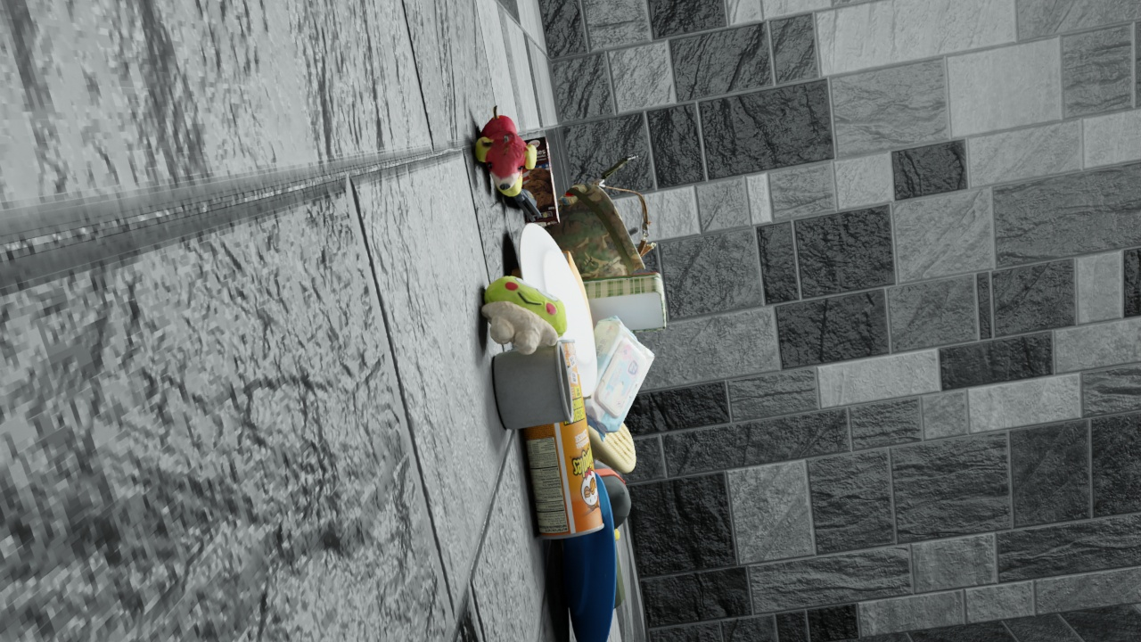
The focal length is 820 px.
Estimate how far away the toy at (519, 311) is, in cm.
81.5
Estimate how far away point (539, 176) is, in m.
1.318
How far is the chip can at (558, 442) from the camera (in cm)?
93.4
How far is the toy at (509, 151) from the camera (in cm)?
95.5
